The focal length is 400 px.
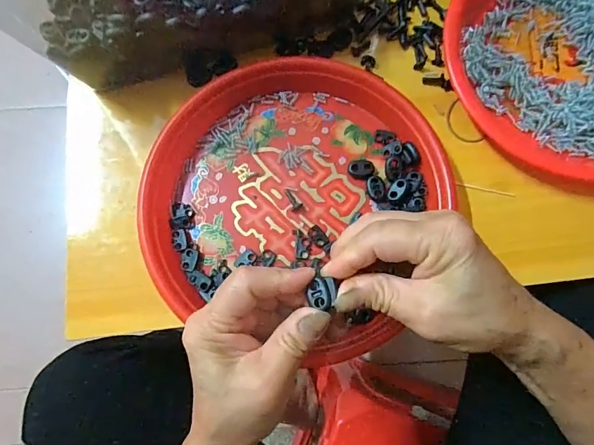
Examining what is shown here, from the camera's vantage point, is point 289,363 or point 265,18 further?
point 265,18

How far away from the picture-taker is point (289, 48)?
360mm

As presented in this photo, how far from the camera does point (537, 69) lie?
344 millimetres

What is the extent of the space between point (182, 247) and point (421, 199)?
0.642 ft

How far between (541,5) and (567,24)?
0.097 ft

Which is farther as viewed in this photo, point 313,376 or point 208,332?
point 313,376

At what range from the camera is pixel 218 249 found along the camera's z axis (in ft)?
1.06

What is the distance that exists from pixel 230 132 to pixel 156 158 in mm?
66

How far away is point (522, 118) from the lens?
0.34 m

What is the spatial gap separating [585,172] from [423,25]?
0.613ft

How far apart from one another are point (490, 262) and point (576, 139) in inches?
7.93

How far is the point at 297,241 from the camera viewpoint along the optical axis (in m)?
0.32

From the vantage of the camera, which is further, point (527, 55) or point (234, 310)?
point (527, 55)

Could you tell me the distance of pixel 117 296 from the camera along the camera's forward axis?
32.3cm

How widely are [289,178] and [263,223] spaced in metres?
0.04

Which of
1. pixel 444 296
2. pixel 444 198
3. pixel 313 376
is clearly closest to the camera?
pixel 444 296

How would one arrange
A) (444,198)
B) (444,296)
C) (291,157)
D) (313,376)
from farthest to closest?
(313,376), (291,157), (444,198), (444,296)

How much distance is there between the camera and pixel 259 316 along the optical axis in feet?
0.78

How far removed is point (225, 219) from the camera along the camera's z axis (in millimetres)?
328

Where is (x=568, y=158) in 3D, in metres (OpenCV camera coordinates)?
(0.224, -0.053, 0.324)

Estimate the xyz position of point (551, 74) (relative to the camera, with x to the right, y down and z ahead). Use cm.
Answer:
(22.2, -13.0, 34.3)

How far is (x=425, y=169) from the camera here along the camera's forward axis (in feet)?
1.04

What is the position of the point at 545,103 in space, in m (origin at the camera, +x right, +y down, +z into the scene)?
(0.209, -0.100, 0.330)
